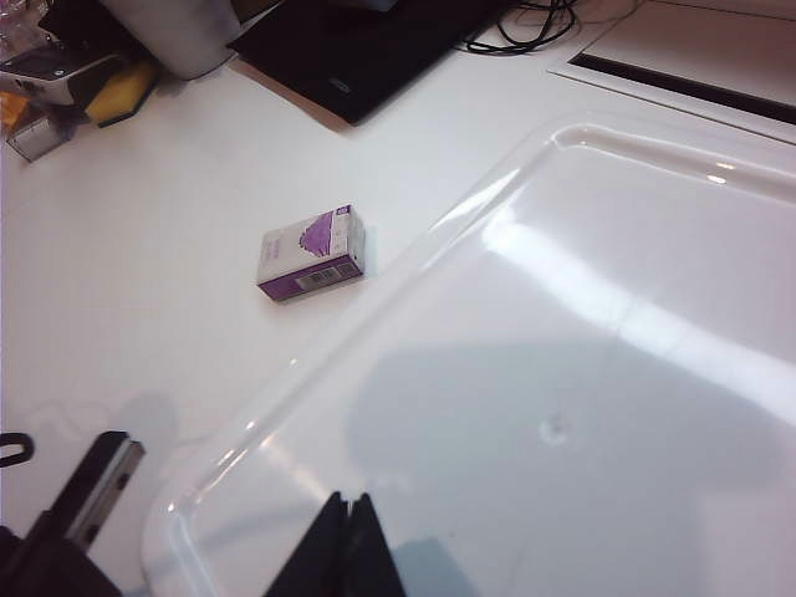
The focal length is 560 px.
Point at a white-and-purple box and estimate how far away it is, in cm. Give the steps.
Position in the image: (314, 254)
Edges: (259, 271), (364, 236)
Size in pixels = √((364 - 259)² + (271 - 236)²) = 111 px
Actual size ≈ 7.9 cm
Depth = focal length × actual size / size in pixels = 560 × 7.9 / 111 = 39.9 cm
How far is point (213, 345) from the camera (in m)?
0.418
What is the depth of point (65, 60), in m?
0.842
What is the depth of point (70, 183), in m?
0.719
